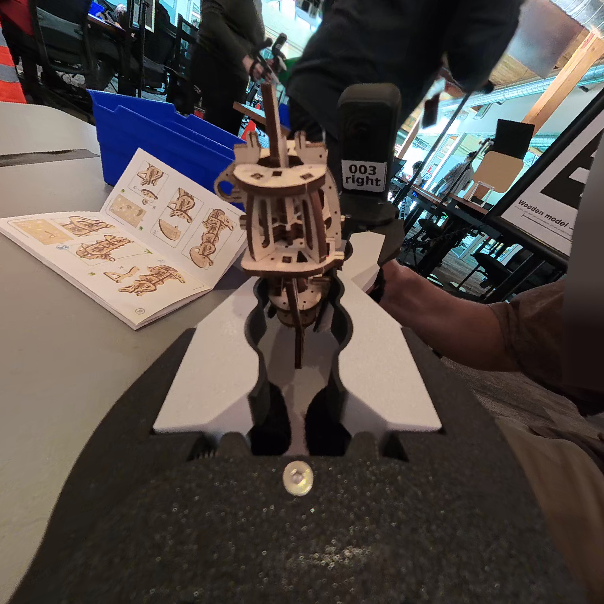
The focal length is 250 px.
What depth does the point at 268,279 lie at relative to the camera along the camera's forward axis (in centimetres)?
12.0

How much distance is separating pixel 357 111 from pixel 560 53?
4953 millimetres

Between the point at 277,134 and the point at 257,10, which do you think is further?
the point at 257,10

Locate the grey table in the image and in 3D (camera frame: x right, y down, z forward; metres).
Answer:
[49, 343], at (-0.164, 0.027, 0.165)

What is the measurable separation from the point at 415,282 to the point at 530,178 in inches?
17.01

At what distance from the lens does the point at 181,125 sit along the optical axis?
1.510 feet

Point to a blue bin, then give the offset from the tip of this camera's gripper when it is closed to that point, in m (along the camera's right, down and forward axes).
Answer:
(157, 137), offset (-0.175, -0.185, 0.153)

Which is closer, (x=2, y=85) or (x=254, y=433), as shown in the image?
(x=254, y=433)

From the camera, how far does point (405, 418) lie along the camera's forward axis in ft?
0.21

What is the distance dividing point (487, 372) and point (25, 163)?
240.1 centimetres

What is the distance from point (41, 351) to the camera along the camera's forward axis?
160mm

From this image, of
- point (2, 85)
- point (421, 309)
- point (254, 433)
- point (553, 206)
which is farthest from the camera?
point (2, 85)

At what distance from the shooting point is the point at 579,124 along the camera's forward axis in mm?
456

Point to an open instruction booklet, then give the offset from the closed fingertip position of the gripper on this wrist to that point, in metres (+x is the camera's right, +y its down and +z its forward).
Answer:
(131, 248), offset (-0.175, -0.040, 0.106)

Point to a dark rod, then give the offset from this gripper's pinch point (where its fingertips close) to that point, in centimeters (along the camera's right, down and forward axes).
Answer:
(273, 120), offset (-0.9, -4.3, -7.3)

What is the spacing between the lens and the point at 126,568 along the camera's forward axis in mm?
39

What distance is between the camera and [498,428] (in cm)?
6.2

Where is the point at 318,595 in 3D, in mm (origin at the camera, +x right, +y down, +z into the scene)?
(2, 43, 37)

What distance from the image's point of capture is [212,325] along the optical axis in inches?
3.74

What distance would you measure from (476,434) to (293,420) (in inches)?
6.08

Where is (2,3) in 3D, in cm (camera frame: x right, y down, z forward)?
(-175.3, -174.2, 148.1)
